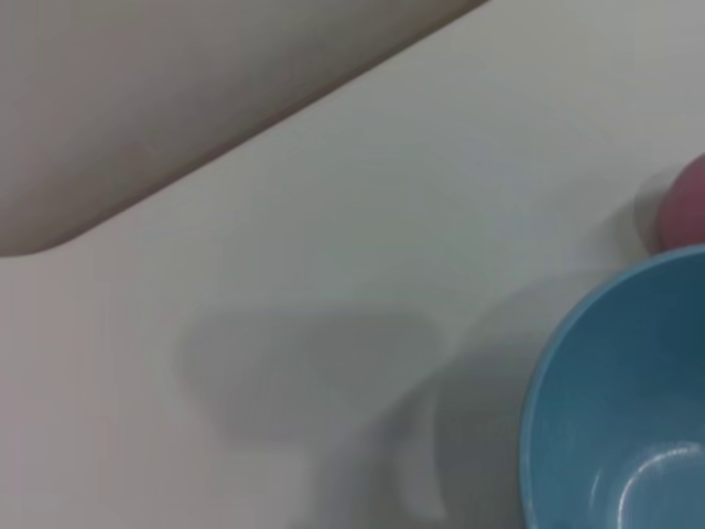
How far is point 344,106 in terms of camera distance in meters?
0.330

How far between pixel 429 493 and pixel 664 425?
84 mm

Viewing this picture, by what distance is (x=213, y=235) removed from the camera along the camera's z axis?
0.297 meters

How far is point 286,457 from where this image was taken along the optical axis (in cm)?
25.0

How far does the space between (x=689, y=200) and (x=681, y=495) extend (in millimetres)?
109

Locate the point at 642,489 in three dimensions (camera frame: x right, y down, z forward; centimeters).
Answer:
(10.0, 7.5, 22.9)

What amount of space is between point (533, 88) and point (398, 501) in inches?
8.18

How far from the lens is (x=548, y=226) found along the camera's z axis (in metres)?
0.295

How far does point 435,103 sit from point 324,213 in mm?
83

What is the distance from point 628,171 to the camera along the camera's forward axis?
307 mm

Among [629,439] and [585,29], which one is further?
[585,29]

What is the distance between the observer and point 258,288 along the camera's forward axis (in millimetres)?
284

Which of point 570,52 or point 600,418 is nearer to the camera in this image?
point 600,418

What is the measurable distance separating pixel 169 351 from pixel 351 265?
3.28 inches

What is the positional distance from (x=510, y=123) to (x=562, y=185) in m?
0.041

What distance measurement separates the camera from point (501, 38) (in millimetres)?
349

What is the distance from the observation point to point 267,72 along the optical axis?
0.338 meters

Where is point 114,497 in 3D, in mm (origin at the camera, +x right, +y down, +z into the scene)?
(-84, 83, 245)

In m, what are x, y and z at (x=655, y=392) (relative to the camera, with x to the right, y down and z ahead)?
(0.104, 0.042, 0.226)

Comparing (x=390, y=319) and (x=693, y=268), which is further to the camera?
(x=390, y=319)

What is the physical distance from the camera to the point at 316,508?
0.791 ft
